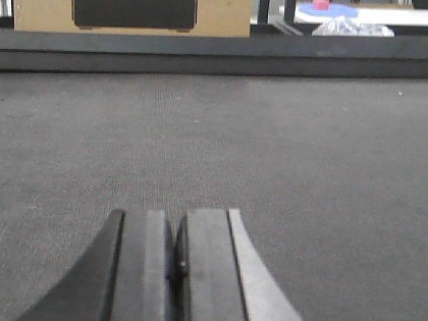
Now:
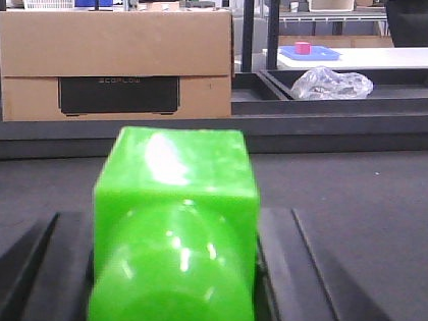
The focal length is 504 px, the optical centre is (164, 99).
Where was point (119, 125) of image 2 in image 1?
[134, 39]
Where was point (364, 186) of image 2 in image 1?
[387, 102]
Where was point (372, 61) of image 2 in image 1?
[392, 19]
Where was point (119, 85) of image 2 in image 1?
out of view
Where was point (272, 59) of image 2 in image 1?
[290, 9]
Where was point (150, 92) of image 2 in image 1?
[166, 7]
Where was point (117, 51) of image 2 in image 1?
out of view
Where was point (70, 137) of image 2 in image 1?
[83, 49]
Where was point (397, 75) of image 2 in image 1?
[419, 31]
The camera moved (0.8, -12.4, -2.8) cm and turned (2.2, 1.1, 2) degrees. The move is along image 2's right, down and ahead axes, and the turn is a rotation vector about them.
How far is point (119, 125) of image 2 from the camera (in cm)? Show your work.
In image 1: (134, 39)
Lens distortion: small
Corrected for the turn = (134, 39) rotated by (-2.2, -1.1, -2) degrees = (123, 60)
Disparity in y = 60 - 125 = -65 px
Pixels from centre = 60 - 99 = -39 px
Depth = (focal length * move down - pixels from centre * move ahead) / disparity = (504 * (-12.4) - (-39) * (-2.8)) / (-65) = (-6249.6 - 109.2) / (-65) = -6358.8 / (-65) = 97.8 cm
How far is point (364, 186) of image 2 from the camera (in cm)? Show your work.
In image 1: (387, 102)
Lens distortion: small
Corrected for the turn = (387, 102) rotated by (-2.2, -1.1, -2) degrees = (376, 114)
Disparity in y = 114 - 186 = -72 px
Pixels from centre = 114 - 99 = 15 px
Depth = (focal length * move down - pixels from centre * move ahead) / disparity = (504 * (-12.4) - 15 * (-2.8)) / (-72) = (-6249.6 - (-42)) / (-72) = -6207.6 / (-72) = 86.2 cm
